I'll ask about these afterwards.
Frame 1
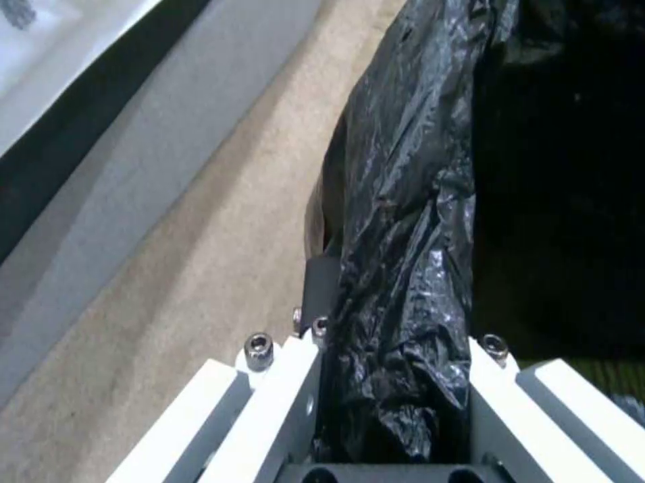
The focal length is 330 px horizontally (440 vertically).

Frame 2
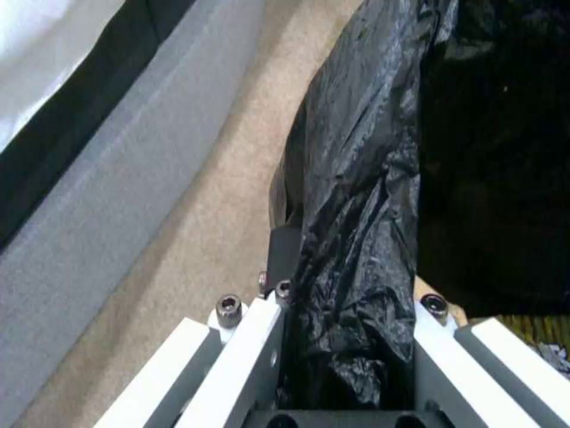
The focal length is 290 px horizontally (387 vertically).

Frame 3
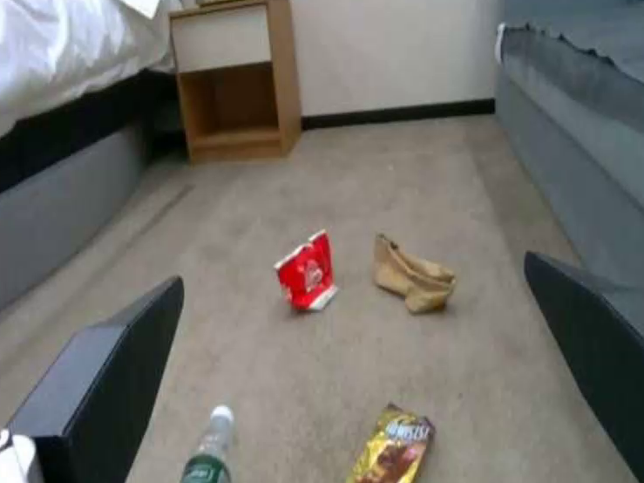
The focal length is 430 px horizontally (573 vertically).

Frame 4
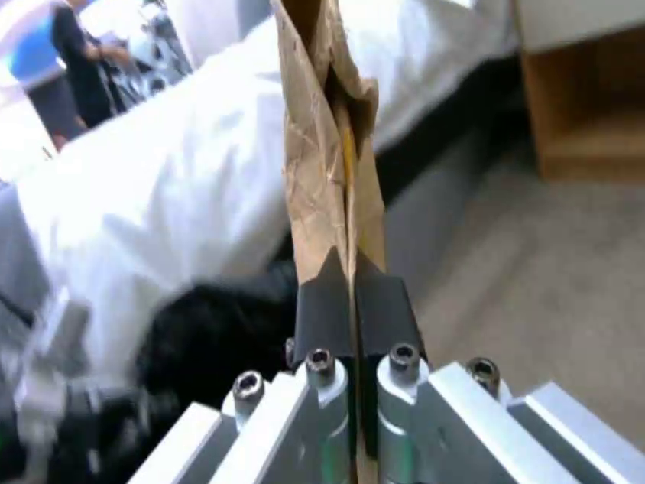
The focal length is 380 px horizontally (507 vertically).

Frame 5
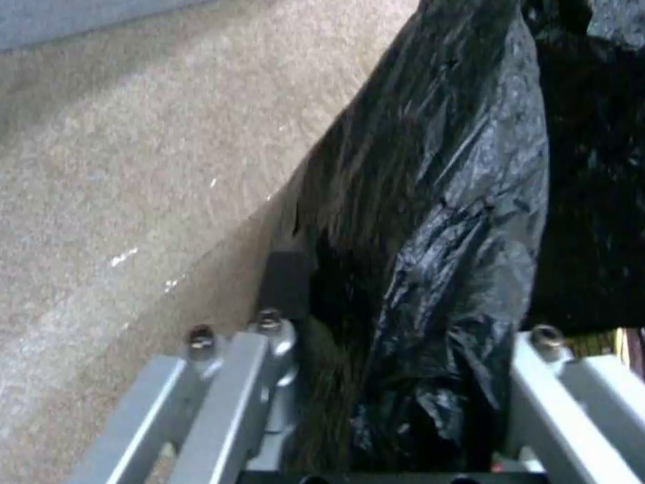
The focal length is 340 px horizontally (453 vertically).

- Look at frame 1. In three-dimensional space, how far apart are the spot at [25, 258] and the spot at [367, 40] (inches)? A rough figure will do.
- 26 inches
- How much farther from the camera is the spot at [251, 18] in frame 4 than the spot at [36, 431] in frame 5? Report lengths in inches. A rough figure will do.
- 53 inches
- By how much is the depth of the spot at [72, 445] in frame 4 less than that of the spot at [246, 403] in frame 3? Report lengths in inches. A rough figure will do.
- 15 inches
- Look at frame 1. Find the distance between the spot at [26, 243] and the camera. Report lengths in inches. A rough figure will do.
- 14 inches
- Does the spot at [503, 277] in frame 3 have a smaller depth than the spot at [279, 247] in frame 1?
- no
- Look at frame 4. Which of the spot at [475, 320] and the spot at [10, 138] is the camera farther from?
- the spot at [10, 138]
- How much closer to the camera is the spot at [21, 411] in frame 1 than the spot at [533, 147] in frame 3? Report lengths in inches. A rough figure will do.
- 27 inches
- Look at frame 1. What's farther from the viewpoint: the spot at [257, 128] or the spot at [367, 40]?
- the spot at [367, 40]
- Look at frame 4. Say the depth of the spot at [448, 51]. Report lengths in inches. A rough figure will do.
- 31 inches
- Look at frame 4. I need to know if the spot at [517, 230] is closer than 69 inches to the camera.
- yes
